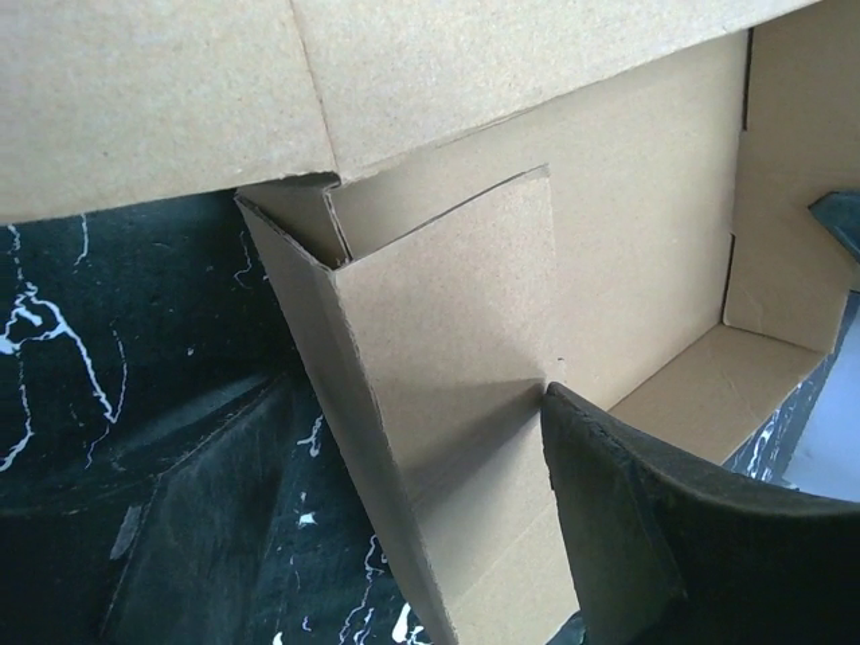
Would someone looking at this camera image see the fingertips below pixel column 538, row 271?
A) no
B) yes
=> B)
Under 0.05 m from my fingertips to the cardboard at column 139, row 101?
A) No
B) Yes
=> A)
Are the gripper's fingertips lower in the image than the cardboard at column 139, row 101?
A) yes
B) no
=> A)
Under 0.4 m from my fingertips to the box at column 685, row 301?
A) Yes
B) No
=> A)
